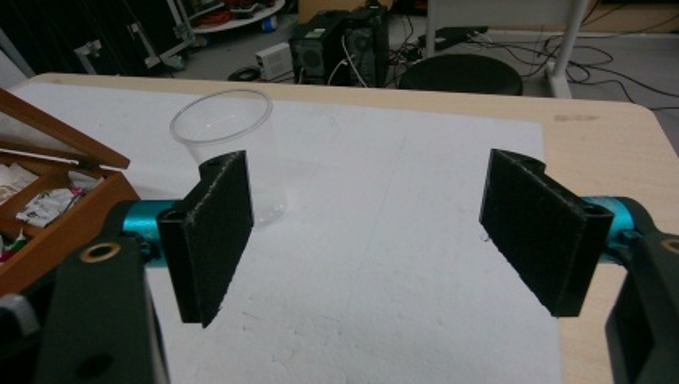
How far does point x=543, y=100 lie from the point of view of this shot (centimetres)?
Around 40.6 centimetres.

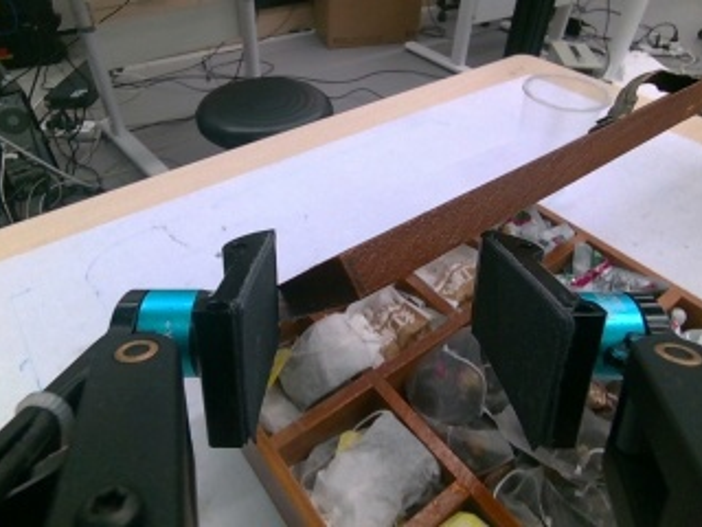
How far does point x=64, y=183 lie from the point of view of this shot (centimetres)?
Around 148.3 centimetres.

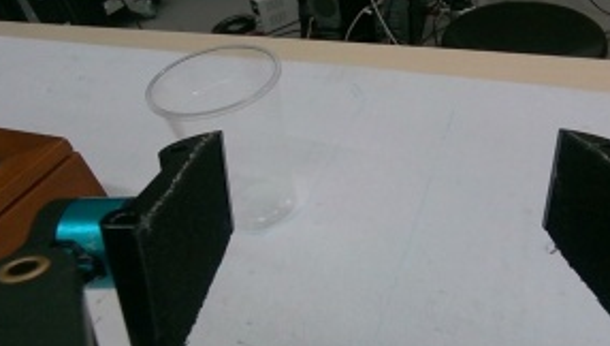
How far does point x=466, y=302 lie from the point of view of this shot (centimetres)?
Around 22.5 centimetres.

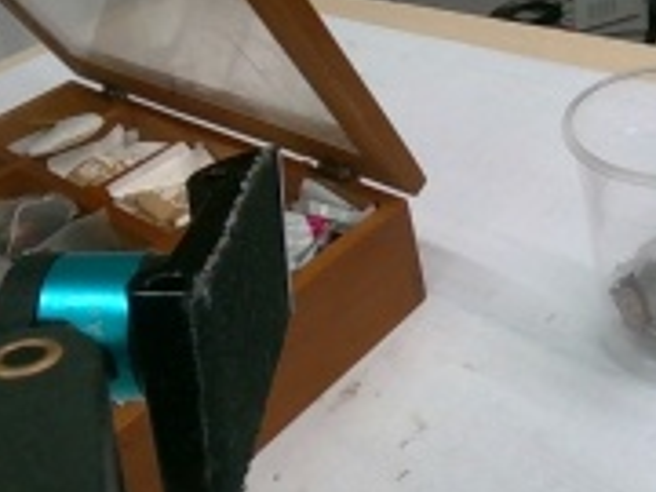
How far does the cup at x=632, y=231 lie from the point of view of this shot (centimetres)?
Around 22.9 centimetres.

